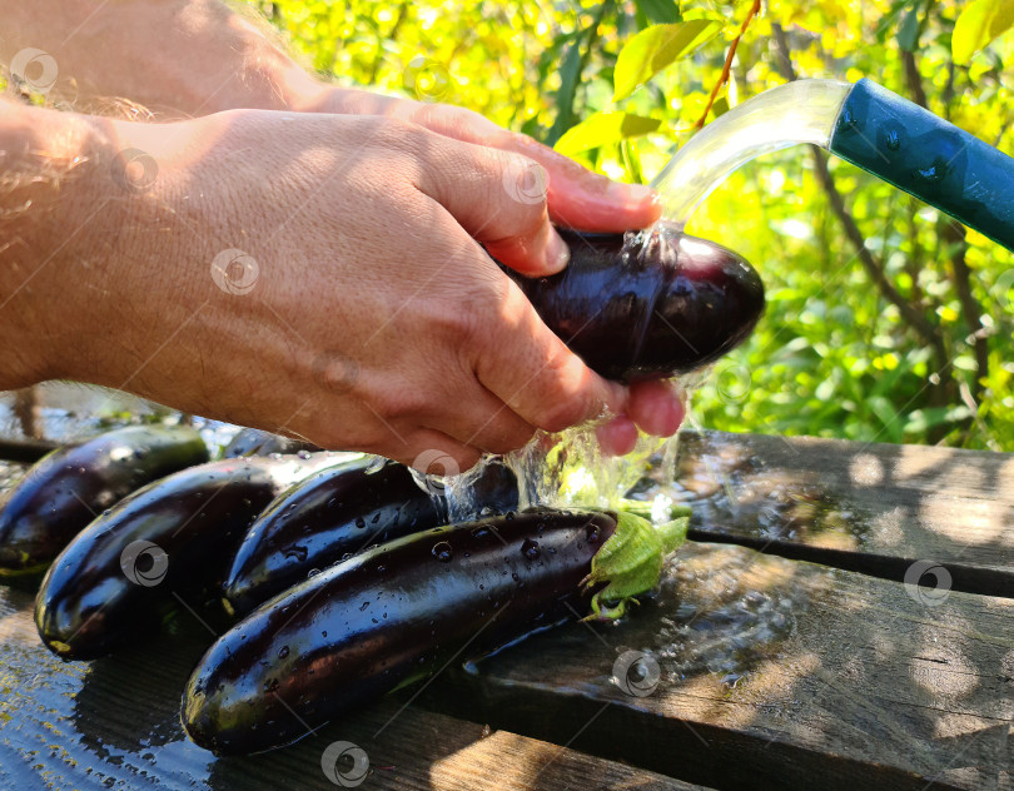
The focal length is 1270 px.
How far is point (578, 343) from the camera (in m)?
0.412
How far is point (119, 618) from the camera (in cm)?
40.5
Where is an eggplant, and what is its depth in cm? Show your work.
Position in the image: (411, 618)
Edges: (185, 705), (685, 521)
Size in the image = √((685 − 185)² + (705 − 521)²) = 533 px
Real size ≈ 16.0 cm
Depth = focal length × real size / size in the image = 1270 × 16.0 / 533 = 38.1 cm
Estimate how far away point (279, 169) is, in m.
0.360
